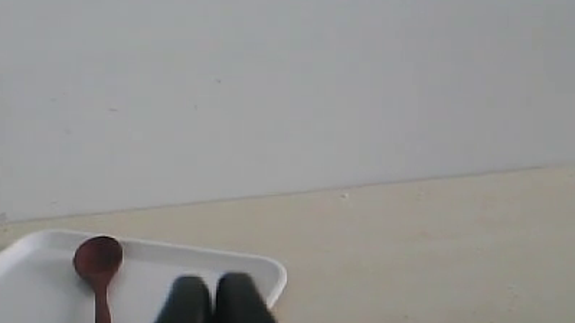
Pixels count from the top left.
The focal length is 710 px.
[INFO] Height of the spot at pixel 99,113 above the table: 4.1 in
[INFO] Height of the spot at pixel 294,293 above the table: 0.0 in
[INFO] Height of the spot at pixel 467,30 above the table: 5.9 in
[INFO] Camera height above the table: 12.1 in
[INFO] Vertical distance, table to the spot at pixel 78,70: 5.9 in
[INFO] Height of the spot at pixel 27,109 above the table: 4.5 in
